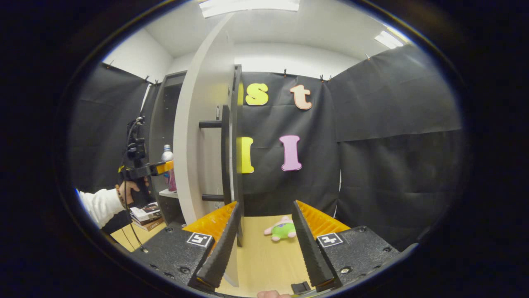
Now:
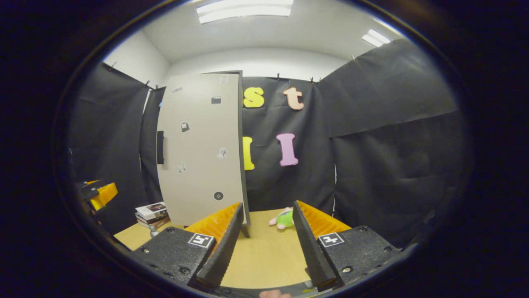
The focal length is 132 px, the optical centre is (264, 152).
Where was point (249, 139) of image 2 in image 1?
[250, 139]
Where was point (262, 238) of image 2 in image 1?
[255, 248]
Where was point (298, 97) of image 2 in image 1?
[306, 95]
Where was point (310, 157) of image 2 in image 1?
[315, 161]
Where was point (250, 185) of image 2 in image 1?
[247, 189]
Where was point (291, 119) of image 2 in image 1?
[297, 119]
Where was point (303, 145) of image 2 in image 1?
[309, 148]
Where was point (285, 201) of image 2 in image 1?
[284, 207]
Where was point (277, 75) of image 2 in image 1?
[284, 71]
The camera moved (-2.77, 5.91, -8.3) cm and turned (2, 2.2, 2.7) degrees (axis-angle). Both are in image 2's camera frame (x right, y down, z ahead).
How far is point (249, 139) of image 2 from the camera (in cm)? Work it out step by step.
Match in image 1: (250, 139)
Lens distortion: small
Corrected for the turn = (250, 139) rotated by (-2, -2.2, -2.7) degrees = (244, 144)
Parallax in x = 244 - 249 = -5 px, too small to triangulate
Estimated depth ≈ 109.7 cm
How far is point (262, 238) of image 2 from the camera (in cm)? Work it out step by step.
Match in image 1: (255, 248)
Lens distortion: too large to triangulate
Estimated depth ≈ 60.2 cm
